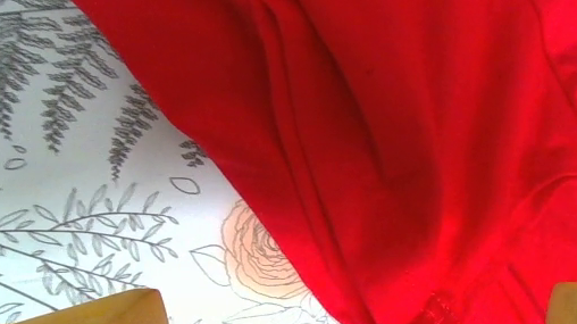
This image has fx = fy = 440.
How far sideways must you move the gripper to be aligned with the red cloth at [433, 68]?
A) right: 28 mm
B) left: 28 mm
A

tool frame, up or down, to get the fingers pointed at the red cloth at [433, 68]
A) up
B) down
A

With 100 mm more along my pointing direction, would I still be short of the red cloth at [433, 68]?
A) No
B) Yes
A

